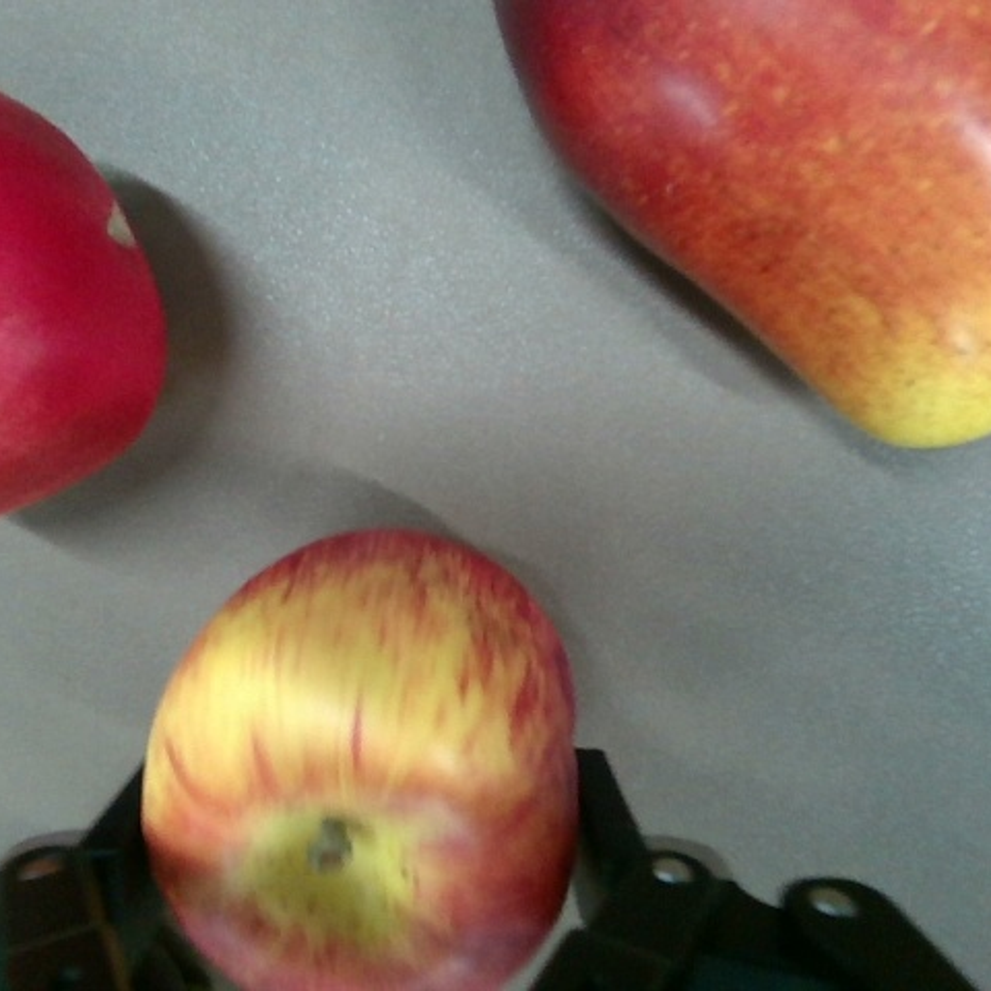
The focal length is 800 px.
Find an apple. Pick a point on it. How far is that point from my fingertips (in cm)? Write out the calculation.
Where the fingertips would meet: at (377, 806), depth: about 16.4 cm
Apple: at (360, 793), depth: about 10.7 cm
Forward = object depth - fingertip depth = 10.7 - 16.4 = -5.7 cm
Right of the fingertips: about 0.1 cm
Down from the fingertips: about -2.4 cm
Distance = sqrt(forward^2 + right^2 + down^2) = sqrt((-5.7)^2 + 0.1^2 + (-2.4)^2) = 6.2 cm
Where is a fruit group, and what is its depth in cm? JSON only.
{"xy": [855, 166], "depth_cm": 10.3}
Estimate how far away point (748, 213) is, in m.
0.111
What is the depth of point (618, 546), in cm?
16.3
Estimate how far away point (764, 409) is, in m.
0.155
